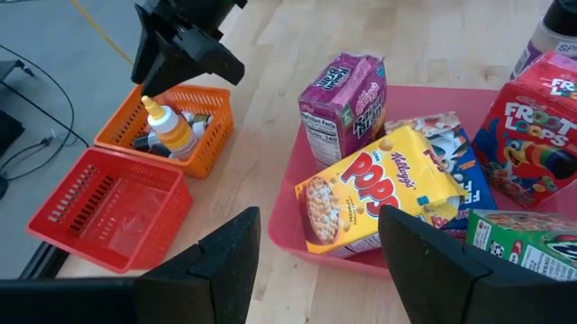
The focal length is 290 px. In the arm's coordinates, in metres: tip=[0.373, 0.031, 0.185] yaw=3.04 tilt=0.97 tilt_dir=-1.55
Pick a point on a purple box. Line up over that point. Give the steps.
Purple box: pixel (341, 102)
Where the gripper would land: (340, 304)
Error right in the image ≈ 0.017 m
Error up in the image ≈ 0.121 m
Image right, in the arm's axes = (cos(yaw), sin(yaw)) = (cos(3.04), sin(3.04)) = (-0.995, 0.101)
Image up, in the arm's axes = (-sin(yaw), cos(yaw)) = (-0.101, -0.995)
Move = error right · image right + error up · image up = 0.017 · (-0.995, 0.101) + 0.121 · (-0.101, -0.995) = (-0.029, -0.119) m
New position = tip + move = (0.373, 0.031) + (-0.029, -0.119) = (0.344, -0.088) m
Distance to move = √((-0.029)² + (-0.119)²) = 0.122 m
Already lined up (within 0.02 m)? 0.122 ≥ 0.02, so no
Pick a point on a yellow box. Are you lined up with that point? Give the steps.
Yellow box: pixel (389, 175)
Where the gripper would land: (340, 304)
Error right in the image ≈ 0.049 m
Error up in the image ≈ 0.079 m
Image right, in the arm's axes = (cos(yaw), sin(yaw)) = (cos(3.04), sin(3.04)) = (-0.995, 0.101)
Image up, in the arm's axes = (-sin(yaw), cos(yaw)) = (-0.101, -0.995)
Move = error right · image right + error up · image up = 0.049 · (-0.995, 0.101) + 0.079 · (-0.101, -0.995) = (-0.057, -0.074) m
New position = tip + move = (0.373, 0.031) + (-0.057, -0.074) = (0.316, -0.043) m
Distance to move = √((-0.057)² + (-0.074)²) = 0.093 m
Lined up (within 0.02 m)? 0.093 ≥ 0.02, so no
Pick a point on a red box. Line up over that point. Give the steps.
Red box: pixel (526, 139)
Where the gripper would land: (340, 304)
Error right in the image ≈ 0.155 m
Error up in the image ≈ 0.098 m
Image right, in the arm's axes = (cos(yaw), sin(yaw)) = (cos(3.04), sin(3.04)) = (-0.995, 0.101)
Image up, in the arm's axes = (-sin(yaw), cos(yaw)) = (-0.101, -0.995)
Move = error right · image right + error up · image up = 0.155 · (-0.995, 0.101) + 0.098 · (-0.101, -0.995) = (-0.164, -0.082) m
New position = tip + move = (0.373, 0.031) + (-0.164, -0.082) = (0.209, -0.051) m
Distance to move = √((-0.164)² + (-0.082)²) = 0.183 m
Already lined up (within 0.02 m)? 0.183 ≥ 0.02, so no
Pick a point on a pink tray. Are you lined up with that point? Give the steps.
Pink tray: pixel (413, 102)
Where the gripper would land: (340, 304)
Error right in the image ≈ 0.094 m
Error up in the image ≈ 0.179 m
Image right, in the arm's axes = (cos(yaw), sin(yaw)) = (cos(3.04), sin(3.04)) = (-0.995, 0.101)
Image up, in the arm's axes = (-sin(yaw), cos(yaw)) = (-0.101, -0.995)
Move = error right · image right + error up · image up = 0.094 · (-0.995, 0.101) + 0.179 · (-0.101, -0.995) = (-0.112, -0.169) m
New position = tip + move = (0.373, 0.031) + (-0.112, -0.169) = (0.261, -0.138) m
Distance to move = √((-0.112)² + (-0.169)²) = 0.203 m
Lined up (within 0.02 m)? 0.203 ≥ 0.02, so no
